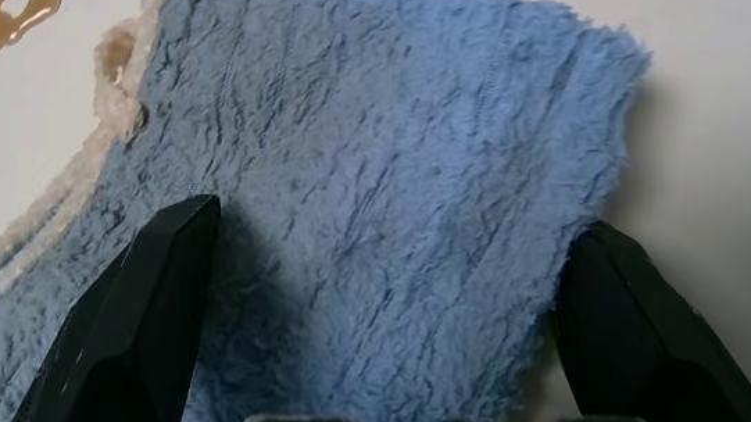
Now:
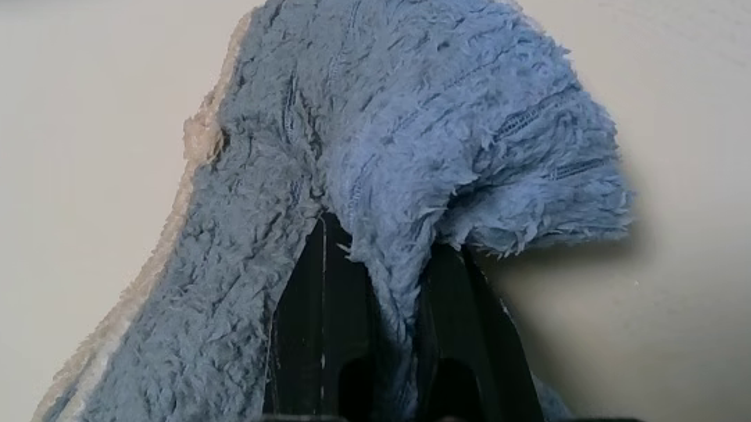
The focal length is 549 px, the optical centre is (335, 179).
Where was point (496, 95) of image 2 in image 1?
moved
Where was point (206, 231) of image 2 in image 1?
moved
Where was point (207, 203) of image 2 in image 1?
moved
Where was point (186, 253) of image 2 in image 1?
moved
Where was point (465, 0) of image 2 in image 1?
moved
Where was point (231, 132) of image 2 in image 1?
moved
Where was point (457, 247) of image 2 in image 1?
on the gripper
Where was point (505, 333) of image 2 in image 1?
on the gripper
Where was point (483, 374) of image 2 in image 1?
on the gripper
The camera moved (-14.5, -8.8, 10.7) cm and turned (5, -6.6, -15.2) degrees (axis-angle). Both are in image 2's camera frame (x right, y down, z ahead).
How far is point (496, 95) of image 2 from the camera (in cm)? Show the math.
Match in image 1: it moved, so can't triangulate
Depth ≈ 10.5 cm
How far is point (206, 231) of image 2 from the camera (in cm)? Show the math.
Match in image 1: it moved, so can't triangulate
Depth ≈ 12.3 cm
